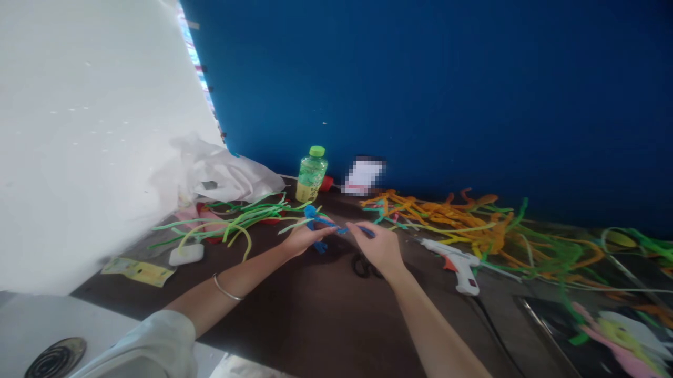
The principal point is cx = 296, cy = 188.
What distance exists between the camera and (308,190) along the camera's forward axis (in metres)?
0.42

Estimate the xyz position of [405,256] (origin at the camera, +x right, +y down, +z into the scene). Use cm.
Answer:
(23.7, 19.7, 36.5)

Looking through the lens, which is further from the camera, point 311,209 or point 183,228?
point 183,228

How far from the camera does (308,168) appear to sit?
36.6 centimetres

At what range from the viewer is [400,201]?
468 millimetres

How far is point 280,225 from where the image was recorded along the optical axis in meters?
0.41

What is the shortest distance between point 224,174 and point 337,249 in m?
0.34

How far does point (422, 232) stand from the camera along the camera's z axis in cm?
42.3

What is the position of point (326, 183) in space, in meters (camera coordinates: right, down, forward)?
(0.087, -0.019, 0.485)

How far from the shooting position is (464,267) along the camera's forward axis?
1.107 feet

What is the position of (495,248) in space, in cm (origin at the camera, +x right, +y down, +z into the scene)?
(43.4, 17.4, 36.5)

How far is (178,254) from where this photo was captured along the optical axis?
1.036 ft

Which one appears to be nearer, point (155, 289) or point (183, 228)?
point (155, 289)

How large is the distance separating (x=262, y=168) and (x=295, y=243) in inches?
10.59

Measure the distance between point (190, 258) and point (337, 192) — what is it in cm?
41.8

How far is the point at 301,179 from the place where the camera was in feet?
1.31

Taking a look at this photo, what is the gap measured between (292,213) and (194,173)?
0.854ft

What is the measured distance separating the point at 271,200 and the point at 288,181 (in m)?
0.12

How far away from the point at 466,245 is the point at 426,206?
0.463ft

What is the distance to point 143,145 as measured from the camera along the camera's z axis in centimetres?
31.9
